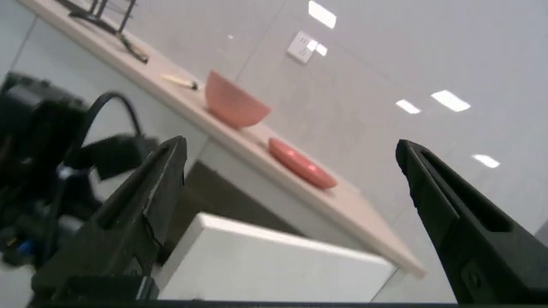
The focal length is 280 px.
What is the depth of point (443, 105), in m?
0.976
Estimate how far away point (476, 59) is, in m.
0.950
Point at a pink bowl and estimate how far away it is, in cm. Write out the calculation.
Location: (236, 108)
Edges: (205, 87), (257, 122)
Size in pixels = sqrt((257 - 205)^2 + (122 - 87)^2) = 63 px
Physical size: about 12.2 cm
Distance from the camera = focal length * physical size / size in pixels = 280 * 12.2 / 63 = 54.2 cm
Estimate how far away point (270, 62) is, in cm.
104.6
